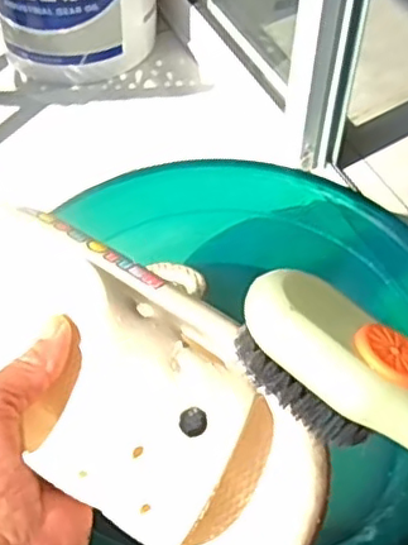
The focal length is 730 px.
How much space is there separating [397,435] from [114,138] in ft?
2.971

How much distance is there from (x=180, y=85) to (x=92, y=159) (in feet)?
0.709

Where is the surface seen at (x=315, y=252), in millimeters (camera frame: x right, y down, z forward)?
(121, -22, 814)

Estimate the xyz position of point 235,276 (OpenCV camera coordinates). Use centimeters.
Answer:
(3.7, 0.4, 87.2)

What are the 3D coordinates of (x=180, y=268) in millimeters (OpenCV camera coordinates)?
(-27, -4, 824)

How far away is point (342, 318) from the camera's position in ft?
0.868

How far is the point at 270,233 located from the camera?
0.831 meters

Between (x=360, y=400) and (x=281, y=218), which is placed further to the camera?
(x=281, y=218)

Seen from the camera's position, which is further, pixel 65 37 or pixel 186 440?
pixel 65 37

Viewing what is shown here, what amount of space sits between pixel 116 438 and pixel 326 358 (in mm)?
81

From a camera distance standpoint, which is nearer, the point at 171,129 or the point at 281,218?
the point at 281,218

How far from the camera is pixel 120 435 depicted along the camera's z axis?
26.6cm

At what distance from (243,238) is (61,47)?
48.9 centimetres

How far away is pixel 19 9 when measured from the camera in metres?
1.104

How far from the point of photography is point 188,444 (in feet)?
0.880

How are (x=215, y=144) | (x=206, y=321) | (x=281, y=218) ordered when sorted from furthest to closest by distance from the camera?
(x=215, y=144)
(x=281, y=218)
(x=206, y=321)

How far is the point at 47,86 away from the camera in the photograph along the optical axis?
1.176 metres

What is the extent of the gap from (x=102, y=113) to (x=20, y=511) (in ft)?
3.067

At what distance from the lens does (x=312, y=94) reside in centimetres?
93.0

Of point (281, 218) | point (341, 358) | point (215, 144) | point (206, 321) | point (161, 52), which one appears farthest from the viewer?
point (161, 52)

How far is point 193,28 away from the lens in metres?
1.201

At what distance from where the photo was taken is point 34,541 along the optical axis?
267 millimetres

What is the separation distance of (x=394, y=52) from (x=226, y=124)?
0.353m
